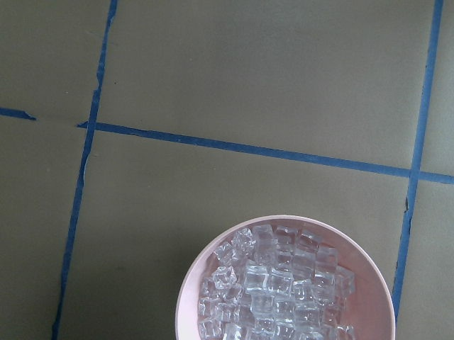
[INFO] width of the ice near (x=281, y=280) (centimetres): 2.4
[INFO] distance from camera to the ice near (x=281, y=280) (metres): 0.346
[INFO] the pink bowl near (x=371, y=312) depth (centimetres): 32.5
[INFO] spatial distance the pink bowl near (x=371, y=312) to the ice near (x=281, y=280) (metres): 0.092
